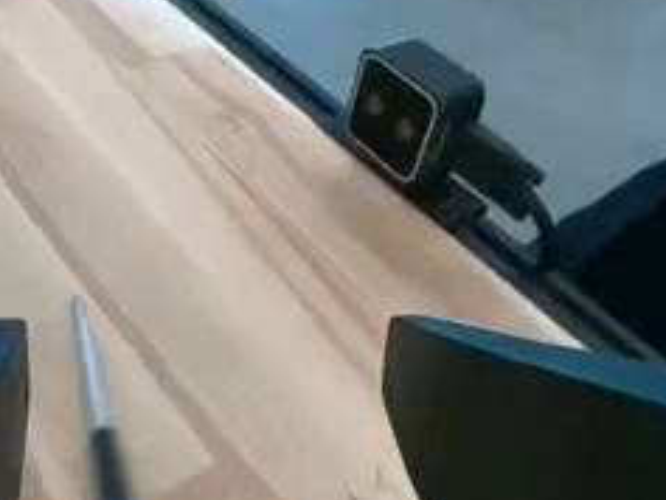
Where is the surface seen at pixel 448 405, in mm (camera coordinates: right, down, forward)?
(11, 16, 99)

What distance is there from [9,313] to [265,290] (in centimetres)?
9.7

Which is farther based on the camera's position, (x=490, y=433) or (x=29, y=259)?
(x=29, y=259)

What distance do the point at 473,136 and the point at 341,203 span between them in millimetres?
60

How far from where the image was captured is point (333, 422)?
316mm

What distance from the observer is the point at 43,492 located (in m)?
0.279

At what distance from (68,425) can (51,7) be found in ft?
0.868

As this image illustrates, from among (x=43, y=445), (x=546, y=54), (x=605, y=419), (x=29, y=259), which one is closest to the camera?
(x=605, y=419)

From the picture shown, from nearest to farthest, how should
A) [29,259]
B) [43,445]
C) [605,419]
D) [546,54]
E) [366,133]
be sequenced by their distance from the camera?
[605,419]
[43,445]
[29,259]
[366,133]
[546,54]

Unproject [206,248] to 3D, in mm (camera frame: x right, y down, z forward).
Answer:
(-51, -1, 363)

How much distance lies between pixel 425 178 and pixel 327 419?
0.119 meters

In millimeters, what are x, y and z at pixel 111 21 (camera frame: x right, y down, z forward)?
(-117, -121, 467)

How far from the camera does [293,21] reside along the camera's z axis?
1.873 meters

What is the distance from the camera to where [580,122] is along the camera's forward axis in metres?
1.744

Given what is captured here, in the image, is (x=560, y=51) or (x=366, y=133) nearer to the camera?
(x=366, y=133)

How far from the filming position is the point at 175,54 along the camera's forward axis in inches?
17.82

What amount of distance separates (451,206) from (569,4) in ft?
5.853

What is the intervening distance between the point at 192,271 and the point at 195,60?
0.142 meters

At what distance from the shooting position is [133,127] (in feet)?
1.337

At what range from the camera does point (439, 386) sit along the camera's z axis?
0.331 ft

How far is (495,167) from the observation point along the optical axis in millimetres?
369

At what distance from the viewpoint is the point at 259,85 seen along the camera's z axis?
442mm
